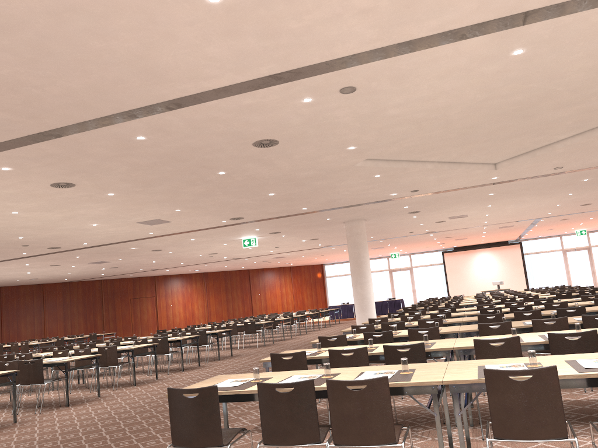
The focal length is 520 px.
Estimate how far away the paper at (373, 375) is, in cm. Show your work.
Endpoints: (354, 378), (396, 371)
True span ~ 34.9 cm
Span in the image = sqrt((396 - 354)**2 + (378 - 371)**2) = 43 px
Depth = focal length * true span / span in the image = 520 * 34.9 / 43 = 422.0 cm
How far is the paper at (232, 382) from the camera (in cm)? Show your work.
Endpoints: (216, 384), (250, 381)
True span ~ 30.3 cm
Span in the image = sqrt((250 - 216)**2 + (384 - 381)**2) = 34 px
Depth = focal length * true span / span in the image = 520 * 30.3 / 34 = 463.4 cm
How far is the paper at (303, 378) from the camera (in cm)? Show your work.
Endpoints: (280, 381), (322, 376)
True span ~ 35.9 cm
Span in the image = sqrt((322 - 280)**2 + (381 - 376)**2) = 42 px
Depth = focal length * true span / span in the image = 520 * 35.9 / 42 = 444.5 cm
